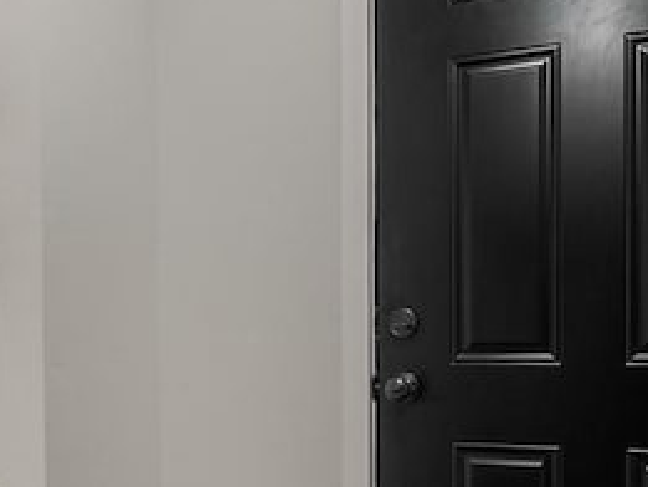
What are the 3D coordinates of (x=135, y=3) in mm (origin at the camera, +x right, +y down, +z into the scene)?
(-442, -559, 2146)

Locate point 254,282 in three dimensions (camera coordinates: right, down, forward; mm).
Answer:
(-162, 97, 2040)

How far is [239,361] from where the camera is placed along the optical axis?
2.04 metres

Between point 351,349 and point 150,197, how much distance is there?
0.64m

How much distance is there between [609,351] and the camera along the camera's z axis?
65.5 inches

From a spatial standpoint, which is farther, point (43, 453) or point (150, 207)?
point (150, 207)

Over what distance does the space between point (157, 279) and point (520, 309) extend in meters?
0.91

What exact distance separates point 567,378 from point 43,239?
112 centimetres

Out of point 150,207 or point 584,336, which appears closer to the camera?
point 584,336

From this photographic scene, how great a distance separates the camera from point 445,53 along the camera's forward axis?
1.89 m

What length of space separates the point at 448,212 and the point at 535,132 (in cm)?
25

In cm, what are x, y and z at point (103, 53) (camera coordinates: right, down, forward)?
(-49, -42, 202)

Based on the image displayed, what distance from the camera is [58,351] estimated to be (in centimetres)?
182

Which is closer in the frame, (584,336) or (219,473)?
(584,336)

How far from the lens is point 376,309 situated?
189cm

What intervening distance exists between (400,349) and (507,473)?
36 centimetres

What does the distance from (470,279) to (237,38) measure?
2.68 feet

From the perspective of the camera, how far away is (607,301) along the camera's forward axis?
1.68 m

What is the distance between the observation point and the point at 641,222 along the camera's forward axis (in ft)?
5.48

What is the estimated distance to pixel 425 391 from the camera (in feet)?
6.01

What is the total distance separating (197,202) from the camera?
2123 mm
